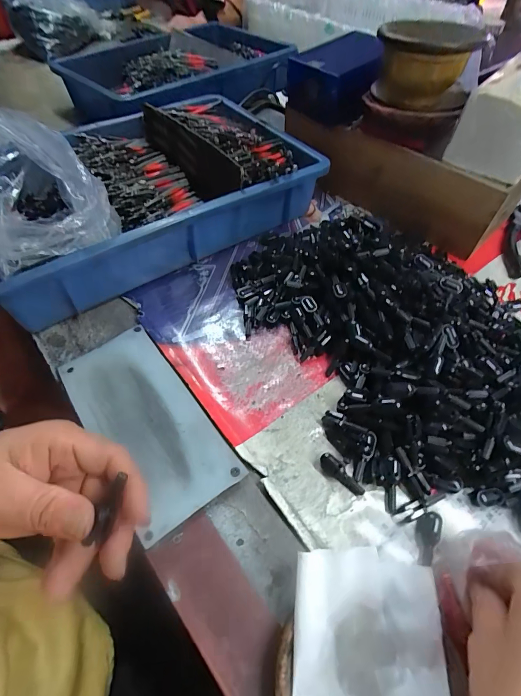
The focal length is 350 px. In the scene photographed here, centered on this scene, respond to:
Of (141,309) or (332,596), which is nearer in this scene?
(332,596)

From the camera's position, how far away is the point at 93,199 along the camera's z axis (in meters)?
0.323

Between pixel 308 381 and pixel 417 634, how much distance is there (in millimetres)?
206

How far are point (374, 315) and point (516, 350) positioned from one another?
147 mm

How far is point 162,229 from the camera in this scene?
0.381 meters

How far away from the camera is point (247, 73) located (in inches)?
27.49

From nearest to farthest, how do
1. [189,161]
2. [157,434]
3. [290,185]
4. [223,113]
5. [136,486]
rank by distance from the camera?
1. [136,486]
2. [157,434]
3. [290,185]
4. [189,161]
5. [223,113]

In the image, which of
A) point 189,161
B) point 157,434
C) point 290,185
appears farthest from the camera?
point 189,161

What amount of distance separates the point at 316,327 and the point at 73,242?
257 millimetres

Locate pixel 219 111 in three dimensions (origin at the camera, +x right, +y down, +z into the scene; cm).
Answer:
(-6.9, -39.7, 58.4)

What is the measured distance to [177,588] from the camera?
24.7 cm

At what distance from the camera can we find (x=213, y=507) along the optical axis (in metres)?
0.282

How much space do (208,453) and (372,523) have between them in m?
0.144

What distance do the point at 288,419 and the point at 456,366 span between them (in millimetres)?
161

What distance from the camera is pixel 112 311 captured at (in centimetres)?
40.9

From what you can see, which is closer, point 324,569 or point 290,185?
point 324,569

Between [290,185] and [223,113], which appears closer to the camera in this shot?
[290,185]

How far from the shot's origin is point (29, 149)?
405mm

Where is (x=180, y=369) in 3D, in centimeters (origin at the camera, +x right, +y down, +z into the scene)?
(-8.1, 2.2, 35.4)

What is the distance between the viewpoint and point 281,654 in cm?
21.5

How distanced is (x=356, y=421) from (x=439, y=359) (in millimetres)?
94

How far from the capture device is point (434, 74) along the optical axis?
0.401 m

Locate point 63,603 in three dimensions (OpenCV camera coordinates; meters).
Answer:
(-0.163, 0.211, 0.288)
